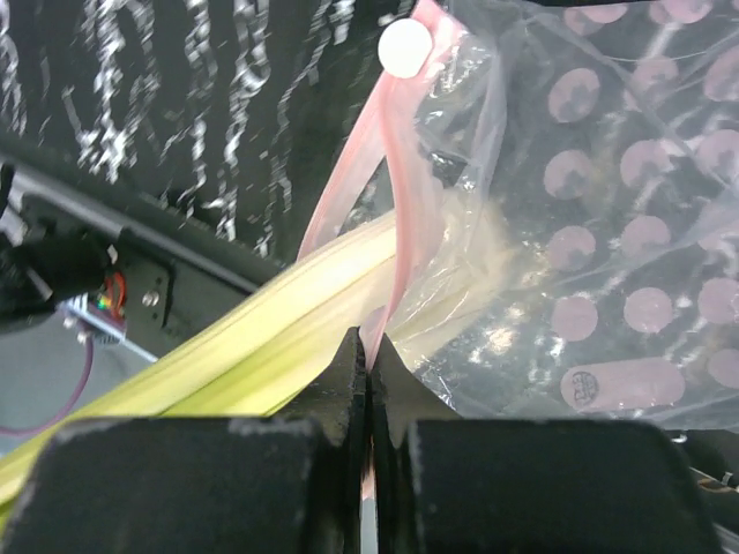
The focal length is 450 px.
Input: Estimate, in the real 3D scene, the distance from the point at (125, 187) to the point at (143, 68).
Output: Roughly 109 millimetres.
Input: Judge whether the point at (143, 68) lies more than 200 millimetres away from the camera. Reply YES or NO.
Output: YES
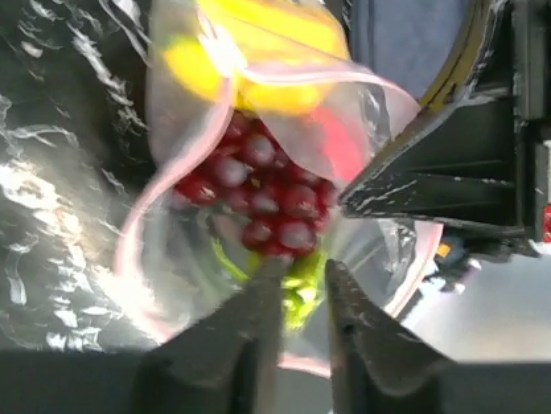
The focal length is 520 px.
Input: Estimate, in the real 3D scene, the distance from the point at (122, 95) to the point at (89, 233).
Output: Roughly 109 millimetres.
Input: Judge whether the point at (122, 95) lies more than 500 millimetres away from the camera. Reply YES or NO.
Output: NO
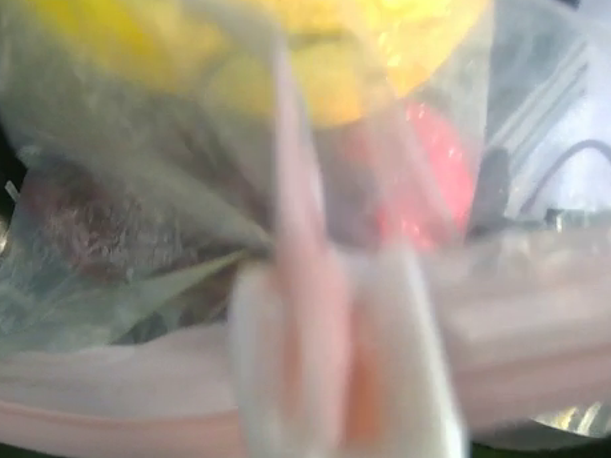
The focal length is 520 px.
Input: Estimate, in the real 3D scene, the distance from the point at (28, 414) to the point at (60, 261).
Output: Roughly 125 millimetres.
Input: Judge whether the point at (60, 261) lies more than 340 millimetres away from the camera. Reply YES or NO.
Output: NO
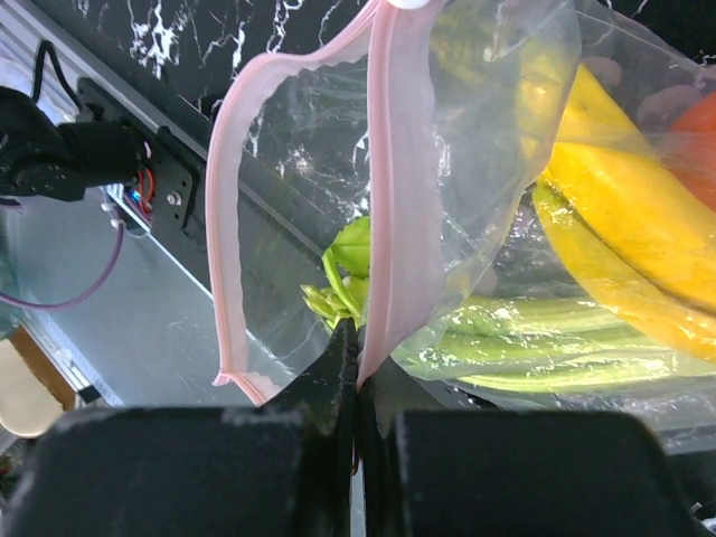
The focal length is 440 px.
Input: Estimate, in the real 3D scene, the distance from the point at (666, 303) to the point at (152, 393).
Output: Roughly 619 millimetres.
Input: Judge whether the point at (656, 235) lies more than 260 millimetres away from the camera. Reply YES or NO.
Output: NO
